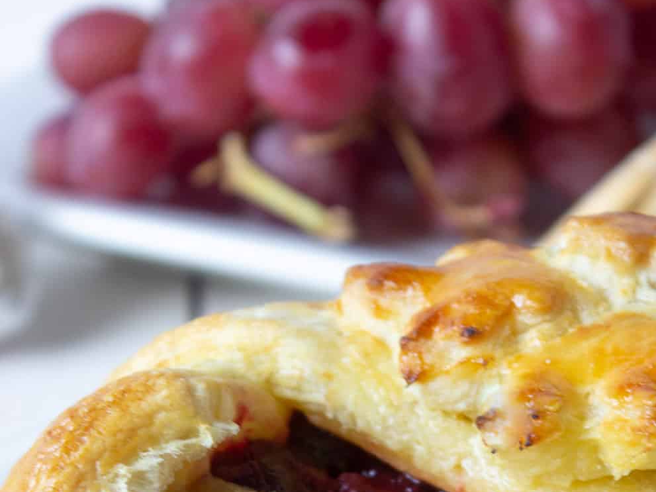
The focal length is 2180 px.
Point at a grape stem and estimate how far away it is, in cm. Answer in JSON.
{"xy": [272, 192], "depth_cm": 33.1}
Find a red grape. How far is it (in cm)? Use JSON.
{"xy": [447, 53], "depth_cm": 32.1}
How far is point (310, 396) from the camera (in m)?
0.197
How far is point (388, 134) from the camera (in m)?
0.341
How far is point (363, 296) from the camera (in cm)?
20.1
